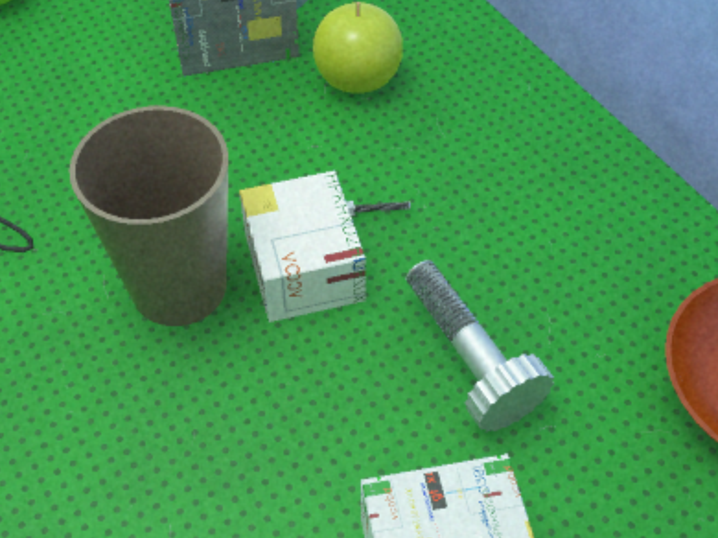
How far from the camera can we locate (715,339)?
1.947ft

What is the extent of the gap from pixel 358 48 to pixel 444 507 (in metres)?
0.327

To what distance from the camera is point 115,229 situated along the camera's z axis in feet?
1.692

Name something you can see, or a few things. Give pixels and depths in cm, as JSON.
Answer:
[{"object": "cup", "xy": [151, 183], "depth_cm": 59.1}, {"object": "box", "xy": [302, 245], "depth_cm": 58.6}]

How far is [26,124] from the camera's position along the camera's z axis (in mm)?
705

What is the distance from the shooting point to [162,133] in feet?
1.859

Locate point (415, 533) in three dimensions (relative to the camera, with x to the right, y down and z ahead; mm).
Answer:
(26, 125, 478)

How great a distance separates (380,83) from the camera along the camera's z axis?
27.61 inches

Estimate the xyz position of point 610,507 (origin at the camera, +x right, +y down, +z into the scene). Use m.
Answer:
(0.132, 0.126, 0.538)

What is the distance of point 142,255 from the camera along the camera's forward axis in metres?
0.533

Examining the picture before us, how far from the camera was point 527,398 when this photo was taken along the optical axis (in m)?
0.550

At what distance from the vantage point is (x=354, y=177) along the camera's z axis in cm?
67.5
